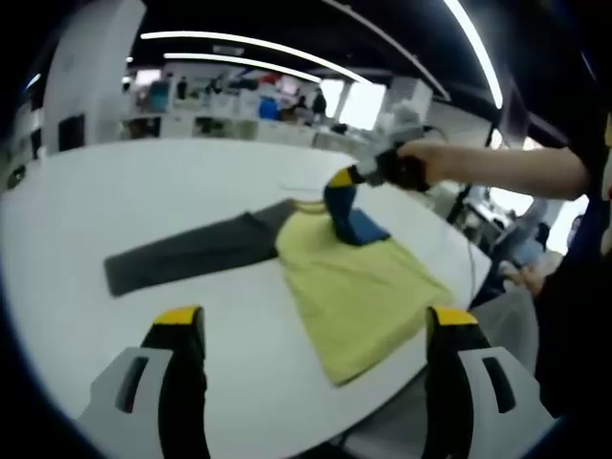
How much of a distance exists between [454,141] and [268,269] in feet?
17.364

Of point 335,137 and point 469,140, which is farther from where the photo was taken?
point 469,140

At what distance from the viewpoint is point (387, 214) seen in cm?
68.2

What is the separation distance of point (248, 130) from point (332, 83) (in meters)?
4.405

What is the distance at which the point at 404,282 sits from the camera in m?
0.388

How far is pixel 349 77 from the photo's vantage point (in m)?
4.797

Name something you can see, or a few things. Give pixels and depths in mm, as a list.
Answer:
- dark grey sleeve (186,254): 289 mm
- white worktop (143,190): 386 mm
- garment (359,287): 345 mm

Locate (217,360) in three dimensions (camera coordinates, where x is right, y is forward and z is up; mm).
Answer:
(-112, 177, -159)

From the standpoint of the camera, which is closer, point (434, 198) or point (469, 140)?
point (434, 198)

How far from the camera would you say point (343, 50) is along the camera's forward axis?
342.0cm

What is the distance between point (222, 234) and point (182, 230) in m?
0.083

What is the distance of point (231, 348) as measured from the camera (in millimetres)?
197

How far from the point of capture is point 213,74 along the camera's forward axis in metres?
4.320

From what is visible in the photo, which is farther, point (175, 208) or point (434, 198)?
point (434, 198)

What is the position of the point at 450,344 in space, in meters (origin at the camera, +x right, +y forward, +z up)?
(0.061, 0.062, -0.053)

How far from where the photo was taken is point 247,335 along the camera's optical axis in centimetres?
22.0

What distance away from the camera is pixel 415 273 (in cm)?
42.6

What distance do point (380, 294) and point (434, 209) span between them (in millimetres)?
2406
